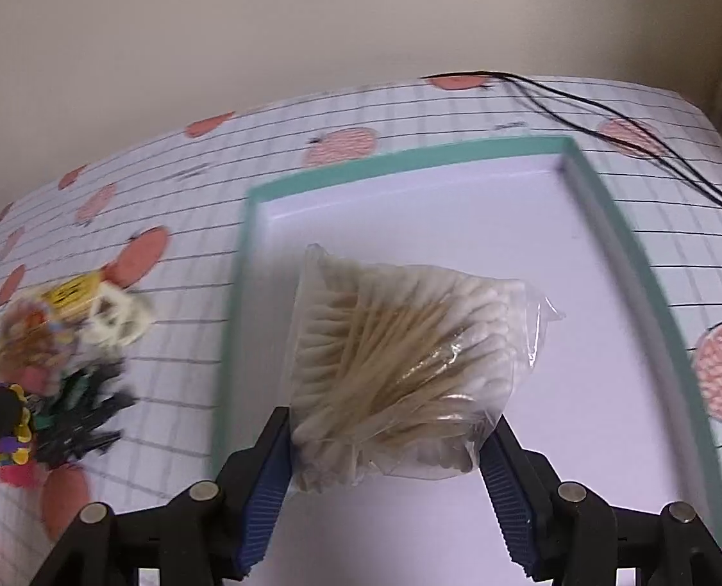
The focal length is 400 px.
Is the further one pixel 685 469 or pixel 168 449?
pixel 168 449

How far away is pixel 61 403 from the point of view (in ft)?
0.68

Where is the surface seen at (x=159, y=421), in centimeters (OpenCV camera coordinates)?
(-12.8, 7.9, 21.6)

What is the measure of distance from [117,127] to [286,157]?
0.36 meters

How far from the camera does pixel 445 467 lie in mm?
100

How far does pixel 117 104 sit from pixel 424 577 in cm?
64.0

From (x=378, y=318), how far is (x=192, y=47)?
1.549ft

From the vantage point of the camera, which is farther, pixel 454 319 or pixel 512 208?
pixel 512 208

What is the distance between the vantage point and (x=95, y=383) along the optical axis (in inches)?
8.41

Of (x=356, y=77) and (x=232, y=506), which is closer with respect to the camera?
(x=232, y=506)

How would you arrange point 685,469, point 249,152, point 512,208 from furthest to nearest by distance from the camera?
point 249,152 → point 512,208 → point 685,469

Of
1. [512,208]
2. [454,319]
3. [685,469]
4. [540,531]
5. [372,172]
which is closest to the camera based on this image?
[540,531]

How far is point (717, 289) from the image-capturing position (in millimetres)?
175

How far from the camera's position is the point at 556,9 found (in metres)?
0.30

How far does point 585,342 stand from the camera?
181 millimetres

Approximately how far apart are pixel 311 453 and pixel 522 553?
2.40 inches

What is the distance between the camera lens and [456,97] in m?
0.34

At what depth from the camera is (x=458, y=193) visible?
0.26m

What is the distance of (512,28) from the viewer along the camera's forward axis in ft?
1.11

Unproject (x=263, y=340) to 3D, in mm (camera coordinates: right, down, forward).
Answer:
(-58, 28, 227)

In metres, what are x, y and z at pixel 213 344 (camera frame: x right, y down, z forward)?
(-0.094, 0.032, 0.239)

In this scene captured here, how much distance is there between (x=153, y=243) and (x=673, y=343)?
0.38 metres

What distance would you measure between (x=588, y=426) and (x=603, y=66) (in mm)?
418
